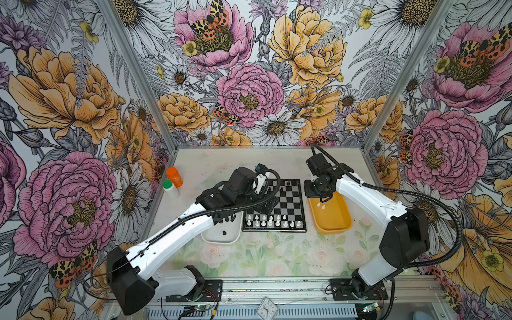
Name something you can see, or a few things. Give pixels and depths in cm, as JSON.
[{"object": "aluminium frame rail", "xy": [236, 291], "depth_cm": 76.5}, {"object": "white bottle green cap", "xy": [172, 192], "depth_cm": 97.1}, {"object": "orange bottle", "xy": [174, 175], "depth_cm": 100.3}]
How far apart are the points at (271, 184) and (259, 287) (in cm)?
46.6
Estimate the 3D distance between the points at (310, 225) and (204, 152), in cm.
74.2
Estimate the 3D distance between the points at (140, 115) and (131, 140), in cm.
14.0
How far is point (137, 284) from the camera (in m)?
0.39
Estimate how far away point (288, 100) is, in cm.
105.0
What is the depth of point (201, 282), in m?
0.67
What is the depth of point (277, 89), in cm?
100.4
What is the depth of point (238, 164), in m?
1.17
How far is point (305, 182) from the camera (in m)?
0.79
